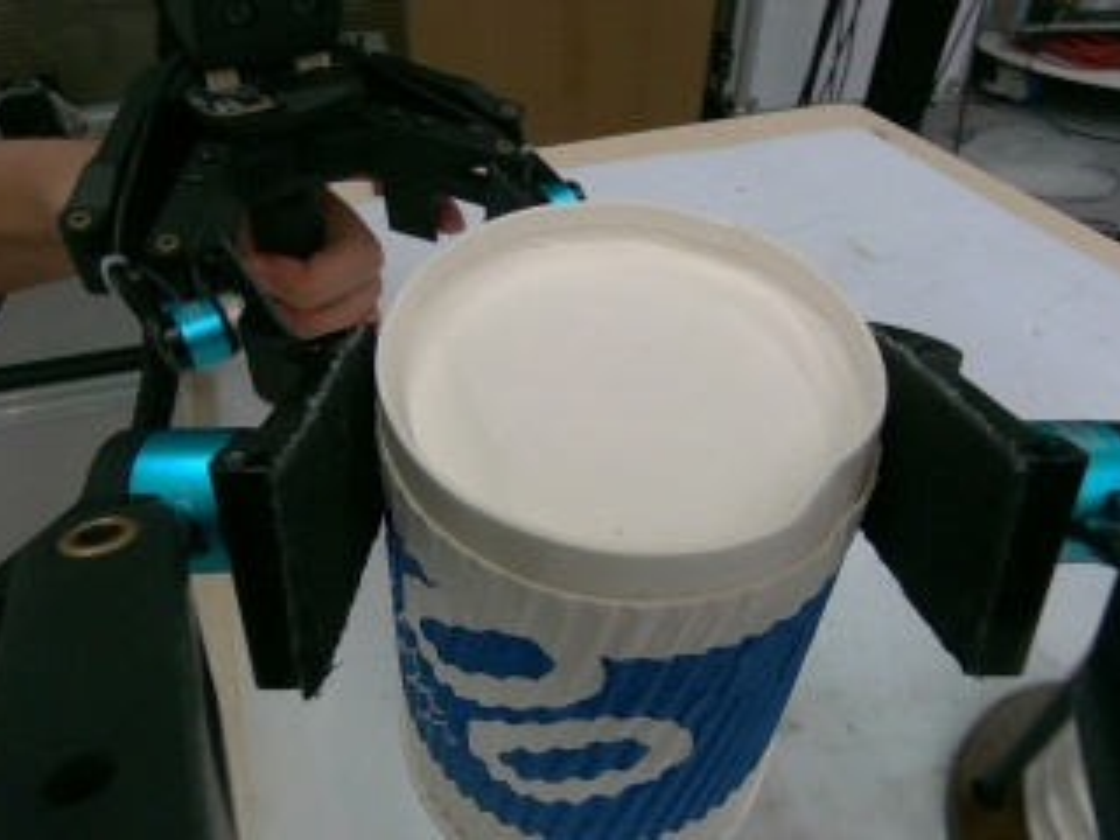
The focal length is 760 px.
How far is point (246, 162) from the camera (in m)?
0.21
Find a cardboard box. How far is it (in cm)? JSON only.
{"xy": [596, 61], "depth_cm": 188.3}
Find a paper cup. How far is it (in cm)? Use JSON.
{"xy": [631, 390], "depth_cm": 9.0}
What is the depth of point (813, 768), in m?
0.23
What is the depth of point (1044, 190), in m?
2.01
